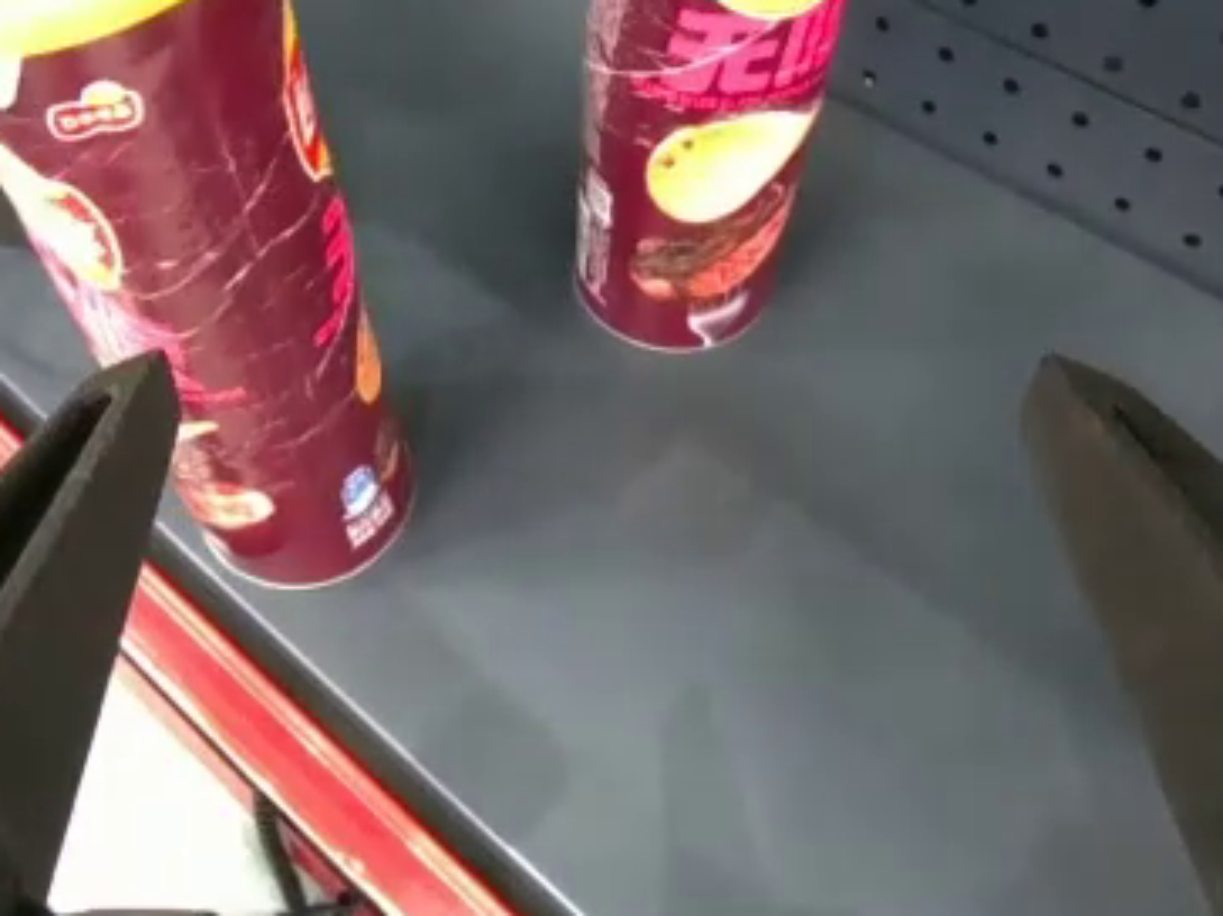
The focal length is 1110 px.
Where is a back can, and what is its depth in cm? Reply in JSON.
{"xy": [736, 58], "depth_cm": 25.0}
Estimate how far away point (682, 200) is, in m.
0.296
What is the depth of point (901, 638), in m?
0.306
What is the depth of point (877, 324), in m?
0.361
